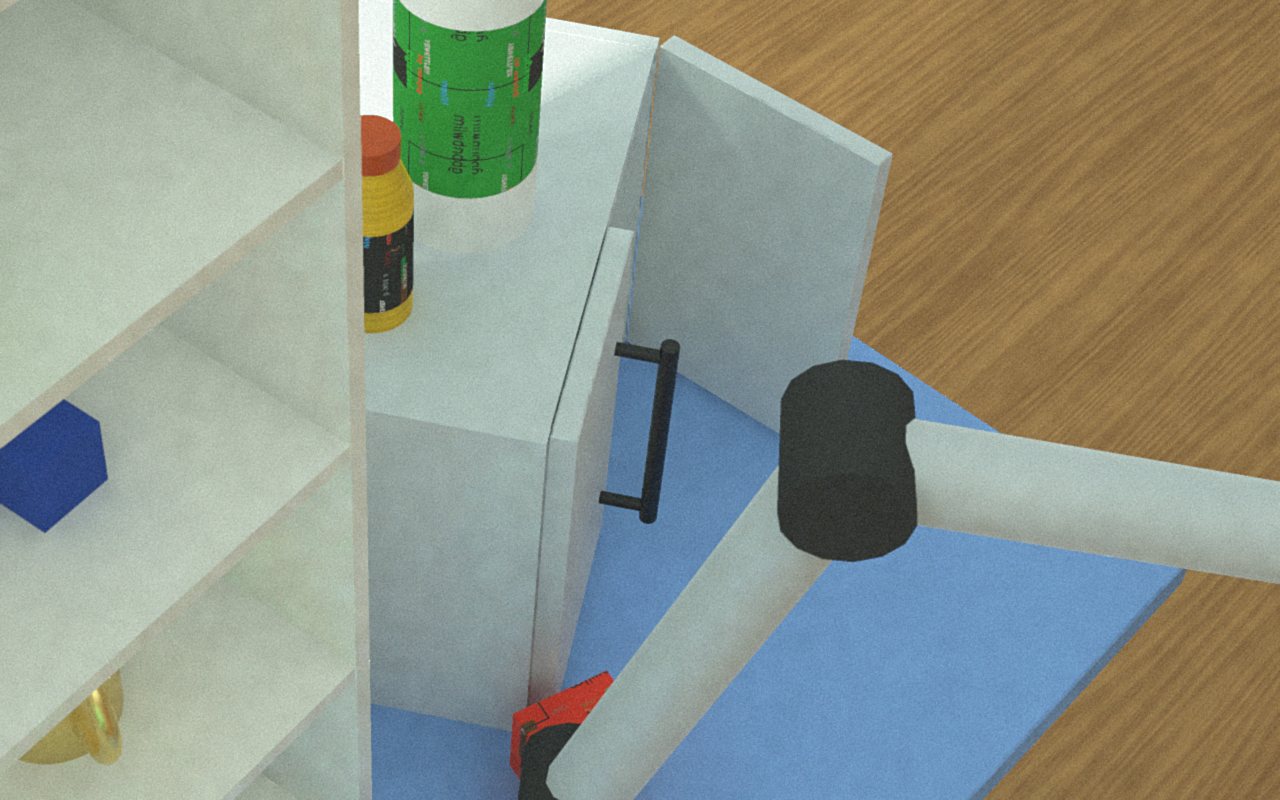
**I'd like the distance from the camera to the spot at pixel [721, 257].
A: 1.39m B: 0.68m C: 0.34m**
A

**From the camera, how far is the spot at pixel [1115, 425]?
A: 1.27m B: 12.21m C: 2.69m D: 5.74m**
C

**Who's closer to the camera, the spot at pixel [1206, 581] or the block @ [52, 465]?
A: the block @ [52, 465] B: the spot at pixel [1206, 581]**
A

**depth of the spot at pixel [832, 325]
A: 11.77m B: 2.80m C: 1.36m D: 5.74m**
C

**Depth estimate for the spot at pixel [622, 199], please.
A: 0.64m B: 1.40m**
B

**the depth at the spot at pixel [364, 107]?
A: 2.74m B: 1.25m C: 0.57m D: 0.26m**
B

